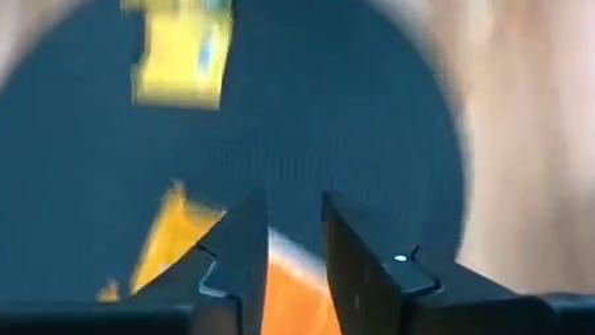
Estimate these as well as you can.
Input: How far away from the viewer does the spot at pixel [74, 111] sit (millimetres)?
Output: 329
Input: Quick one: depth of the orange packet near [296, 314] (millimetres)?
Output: 270
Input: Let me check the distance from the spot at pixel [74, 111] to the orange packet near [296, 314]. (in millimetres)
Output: 231
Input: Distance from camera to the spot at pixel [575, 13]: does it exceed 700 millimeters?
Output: nope
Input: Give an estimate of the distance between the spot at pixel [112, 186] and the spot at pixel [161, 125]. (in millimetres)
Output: 57
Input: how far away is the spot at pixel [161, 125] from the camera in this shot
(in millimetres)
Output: 316
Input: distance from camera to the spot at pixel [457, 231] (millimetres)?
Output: 275
